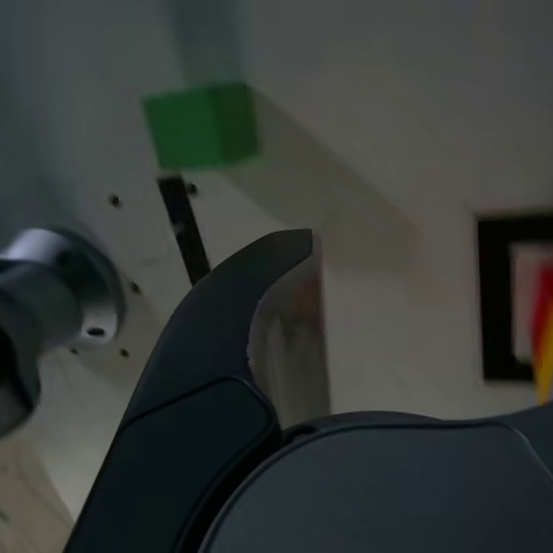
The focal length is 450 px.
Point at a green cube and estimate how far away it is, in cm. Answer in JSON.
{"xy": [202, 127], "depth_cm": 21.8}
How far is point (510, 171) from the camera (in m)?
0.219
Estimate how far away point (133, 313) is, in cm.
34.9
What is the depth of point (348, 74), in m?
0.224
